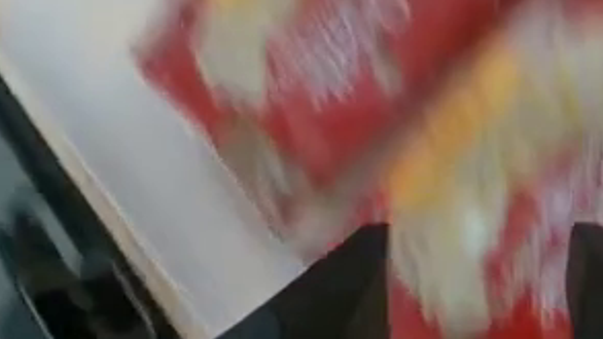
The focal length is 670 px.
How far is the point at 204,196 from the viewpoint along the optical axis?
302mm

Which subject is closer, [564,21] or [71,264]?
[564,21]

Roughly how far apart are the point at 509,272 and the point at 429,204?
0.114 feet

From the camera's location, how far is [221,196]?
29.7cm

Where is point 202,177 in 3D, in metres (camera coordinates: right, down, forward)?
(-0.041, 0.003, 0.303)

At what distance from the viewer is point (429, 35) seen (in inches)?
8.59

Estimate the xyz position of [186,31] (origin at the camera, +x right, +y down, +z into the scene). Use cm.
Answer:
(-4.4, -5.5, 27.3)

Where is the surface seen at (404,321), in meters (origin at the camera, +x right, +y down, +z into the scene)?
(0.035, 0.051, 0.224)

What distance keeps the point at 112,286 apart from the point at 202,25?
0.404 ft

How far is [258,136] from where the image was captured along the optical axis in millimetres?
259

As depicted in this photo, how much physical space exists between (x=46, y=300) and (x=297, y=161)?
122mm

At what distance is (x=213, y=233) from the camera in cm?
30.1

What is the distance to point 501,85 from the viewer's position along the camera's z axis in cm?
20.4

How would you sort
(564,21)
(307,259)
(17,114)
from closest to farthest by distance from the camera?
(564,21) < (307,259) < (17,114)

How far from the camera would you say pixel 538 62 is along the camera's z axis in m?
0.196

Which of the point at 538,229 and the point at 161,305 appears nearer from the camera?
the point at 538,229

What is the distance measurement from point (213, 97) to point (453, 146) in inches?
3.97

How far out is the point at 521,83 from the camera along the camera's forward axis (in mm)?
199

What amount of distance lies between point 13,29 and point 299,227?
0.206 m

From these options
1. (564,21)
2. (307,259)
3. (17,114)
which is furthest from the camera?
(17,114)

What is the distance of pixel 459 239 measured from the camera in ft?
0.700

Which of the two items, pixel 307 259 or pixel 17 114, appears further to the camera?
pixel 17 114

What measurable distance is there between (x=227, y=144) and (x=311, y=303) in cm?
19.4
